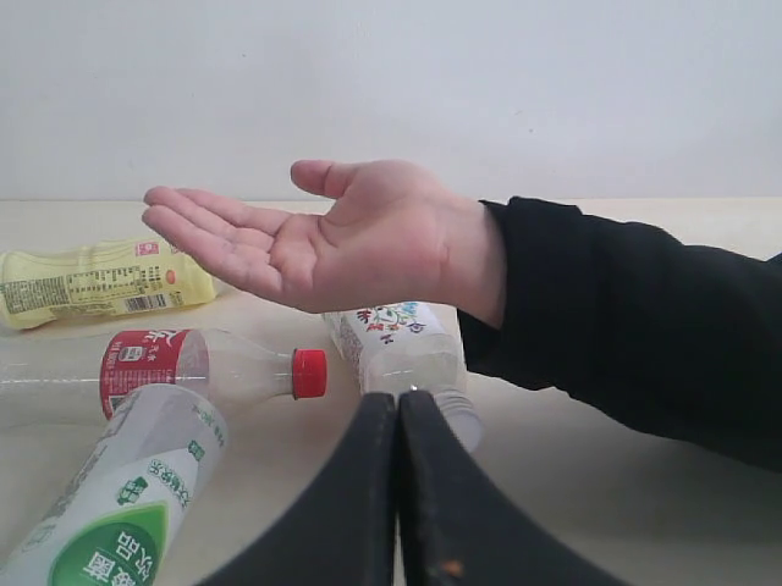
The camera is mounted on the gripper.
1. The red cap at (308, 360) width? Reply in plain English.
Close to 2.0 cm.
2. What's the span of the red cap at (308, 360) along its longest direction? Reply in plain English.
around 2.8 cm
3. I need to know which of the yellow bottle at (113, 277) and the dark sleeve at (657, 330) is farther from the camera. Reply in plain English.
My answer is the yellow bottle.
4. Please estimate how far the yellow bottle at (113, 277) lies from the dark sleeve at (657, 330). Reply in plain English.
Around 39.6 cm.
